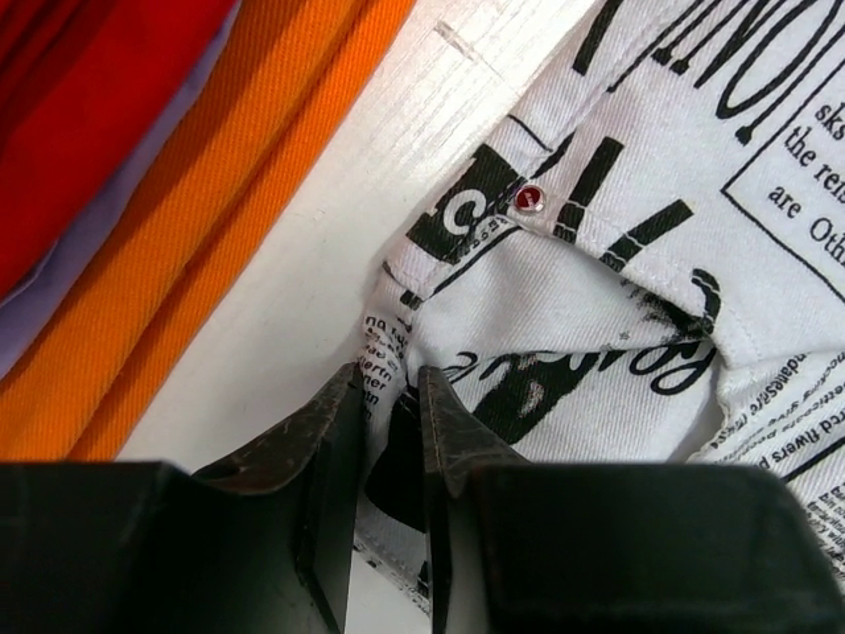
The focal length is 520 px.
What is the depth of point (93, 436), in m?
0.149
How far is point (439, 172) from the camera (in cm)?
13.9
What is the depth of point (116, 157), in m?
0.089
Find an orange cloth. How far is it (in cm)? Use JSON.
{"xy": [221, 181], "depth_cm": 11.6}
